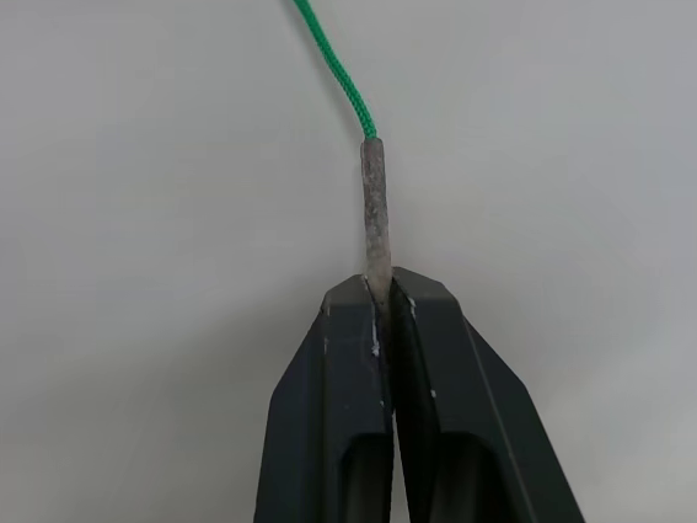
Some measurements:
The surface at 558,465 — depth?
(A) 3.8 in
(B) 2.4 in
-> (B) 2.4 in
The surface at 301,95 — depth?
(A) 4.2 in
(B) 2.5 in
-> (A) 4.2 in
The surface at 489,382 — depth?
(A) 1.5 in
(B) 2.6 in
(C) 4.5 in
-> (B) 2.6 in
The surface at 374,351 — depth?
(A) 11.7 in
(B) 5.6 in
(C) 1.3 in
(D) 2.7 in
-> (D) 2.7 in
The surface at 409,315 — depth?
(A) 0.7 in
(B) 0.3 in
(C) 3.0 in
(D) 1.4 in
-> (C) 3.0 in
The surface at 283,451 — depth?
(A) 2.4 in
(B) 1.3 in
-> (A) 2.4 in
